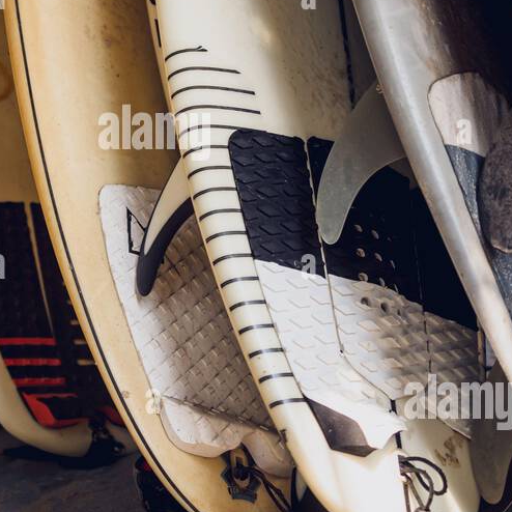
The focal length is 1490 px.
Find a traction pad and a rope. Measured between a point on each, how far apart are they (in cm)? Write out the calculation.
Traction pad: pixel (187, 339), depth: about 163.4 cm
Rope: pixel (416, 487), depth: about 148.0 cm
Offset across the image: about 26.0 cm
Depth offset = 163.4 - 148.0 = 15.4 cm
Total distance = sqrt(offset across the image^2 + depth offset^2) = sqrt(26.0^2 + 15.4^2) = 30.2 cm
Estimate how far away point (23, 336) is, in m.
1.91
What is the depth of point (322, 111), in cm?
158.0
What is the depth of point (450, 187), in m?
1.41
